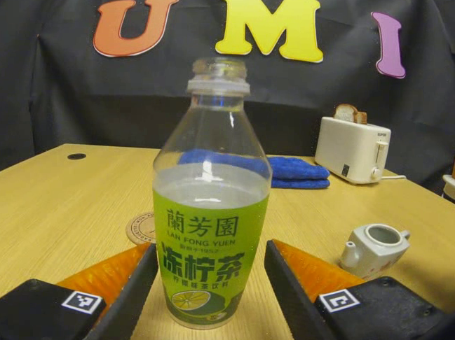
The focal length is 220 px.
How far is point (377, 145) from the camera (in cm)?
39.6
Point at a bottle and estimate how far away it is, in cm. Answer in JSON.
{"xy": [211, 208], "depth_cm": 9.4}
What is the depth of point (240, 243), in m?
0.102
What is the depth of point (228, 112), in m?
0.103
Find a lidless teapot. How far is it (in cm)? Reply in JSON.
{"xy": [373, 248], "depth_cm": 13.8}
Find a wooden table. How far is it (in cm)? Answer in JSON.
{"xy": [42, 215], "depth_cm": 24.9}
